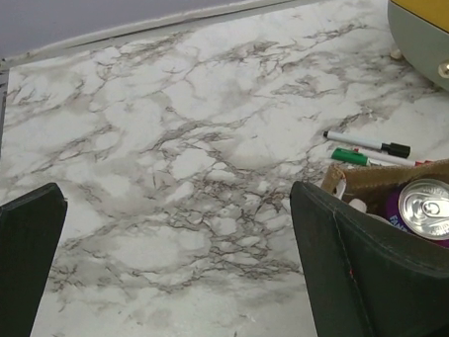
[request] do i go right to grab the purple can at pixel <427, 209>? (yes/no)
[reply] yes
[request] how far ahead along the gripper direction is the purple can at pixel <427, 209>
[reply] about 8.3 centimetres
